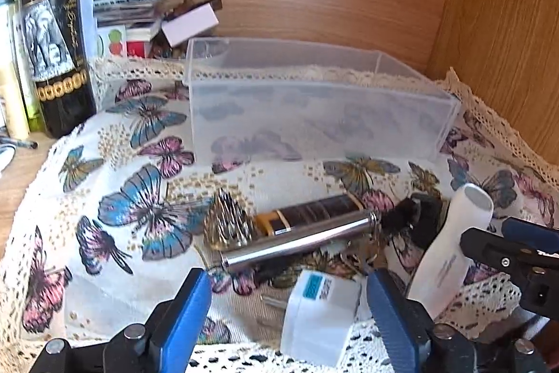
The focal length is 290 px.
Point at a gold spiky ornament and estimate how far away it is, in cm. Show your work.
Position in the image: (227, 224)
Endpoints: (216, 191), (234, 248)
Apparent size = √((234 − 216)² + (248 − 191)²) = 60 px
Real size ≈ 3.4 cm
Depth = focal length × real size / apparent size = 290 × 3.4 / 60 = 16.4 cm
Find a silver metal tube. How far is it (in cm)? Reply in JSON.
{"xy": [304, 241], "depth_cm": 16.9}
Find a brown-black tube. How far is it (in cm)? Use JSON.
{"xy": [313, 212], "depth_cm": 19.5}
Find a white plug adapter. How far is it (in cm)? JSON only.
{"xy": [318, 320], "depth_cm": 11.2}
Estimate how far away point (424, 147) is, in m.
0.281
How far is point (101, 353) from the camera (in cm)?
6.2
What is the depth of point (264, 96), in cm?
20.0
